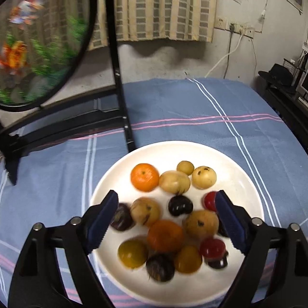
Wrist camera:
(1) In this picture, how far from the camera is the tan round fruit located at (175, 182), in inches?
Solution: It's 7.8 in away.
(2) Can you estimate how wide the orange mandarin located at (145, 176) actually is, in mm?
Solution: Looks like 43 mm.
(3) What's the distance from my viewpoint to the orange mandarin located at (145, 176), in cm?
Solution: 20.7 cm from the camera.
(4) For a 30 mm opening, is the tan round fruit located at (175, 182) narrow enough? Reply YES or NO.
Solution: NO
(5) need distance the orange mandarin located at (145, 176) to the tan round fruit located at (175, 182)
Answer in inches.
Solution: Close to 1.7 in.
